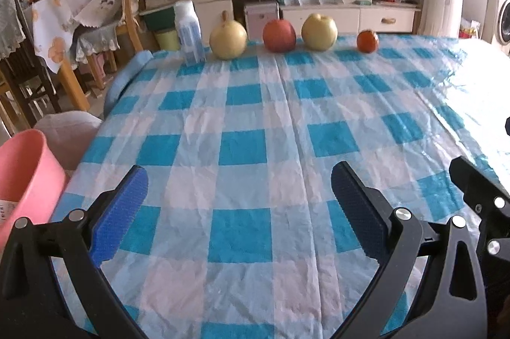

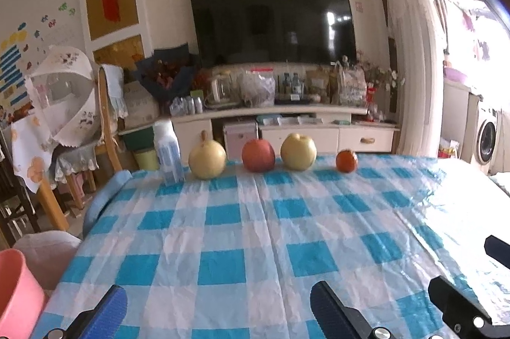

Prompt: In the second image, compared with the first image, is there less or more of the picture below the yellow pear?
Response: less

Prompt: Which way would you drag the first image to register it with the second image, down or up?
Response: down

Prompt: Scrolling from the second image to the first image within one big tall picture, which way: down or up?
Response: down

